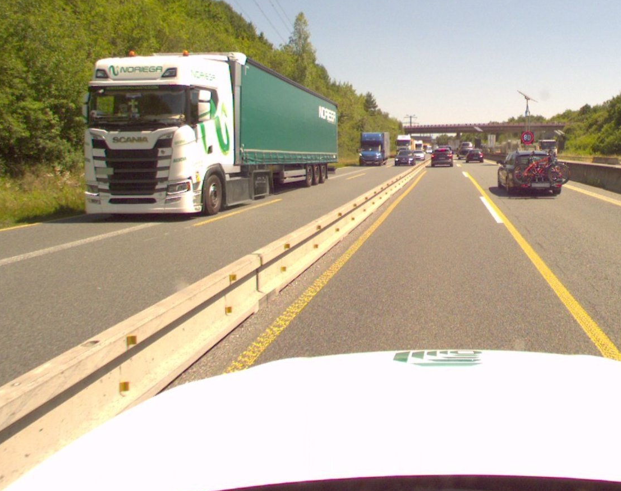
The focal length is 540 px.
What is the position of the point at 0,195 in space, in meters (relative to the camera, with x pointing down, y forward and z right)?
(-1.44, 15.86, -7.54)

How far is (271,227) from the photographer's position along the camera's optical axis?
11280mm

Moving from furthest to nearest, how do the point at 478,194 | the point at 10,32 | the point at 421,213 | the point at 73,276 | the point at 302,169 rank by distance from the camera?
the point at 302,169 > the point at 10,32 > the point at 478,194 > the point at 421,213 > the point at 73,276

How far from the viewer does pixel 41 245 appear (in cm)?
1041

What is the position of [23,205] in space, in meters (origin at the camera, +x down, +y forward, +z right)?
(-1.10, 14.76, -6.51)

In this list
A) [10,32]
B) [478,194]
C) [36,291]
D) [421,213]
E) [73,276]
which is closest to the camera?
[36,291]

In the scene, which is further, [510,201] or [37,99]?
[37,99]

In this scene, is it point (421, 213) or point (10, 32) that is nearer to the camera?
point (421, 213)

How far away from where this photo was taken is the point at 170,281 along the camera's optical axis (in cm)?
705

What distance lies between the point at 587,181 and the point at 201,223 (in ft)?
50.9

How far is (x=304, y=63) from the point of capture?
203 feet

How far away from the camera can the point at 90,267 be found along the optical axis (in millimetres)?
8248

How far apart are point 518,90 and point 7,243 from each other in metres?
42.5

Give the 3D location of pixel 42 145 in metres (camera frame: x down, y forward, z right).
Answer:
(-3.25, 18.85, -7.99)

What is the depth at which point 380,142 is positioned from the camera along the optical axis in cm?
5051

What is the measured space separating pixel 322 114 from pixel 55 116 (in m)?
10.6

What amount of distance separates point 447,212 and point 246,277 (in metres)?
8.25

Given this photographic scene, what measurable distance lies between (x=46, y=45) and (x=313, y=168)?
33.2 ft

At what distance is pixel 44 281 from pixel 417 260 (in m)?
4.52

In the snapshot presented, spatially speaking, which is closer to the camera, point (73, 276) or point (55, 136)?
point (73, 276)

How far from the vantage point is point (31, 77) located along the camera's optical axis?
18052 mm

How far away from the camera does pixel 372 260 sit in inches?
297

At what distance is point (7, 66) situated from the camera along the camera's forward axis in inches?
678
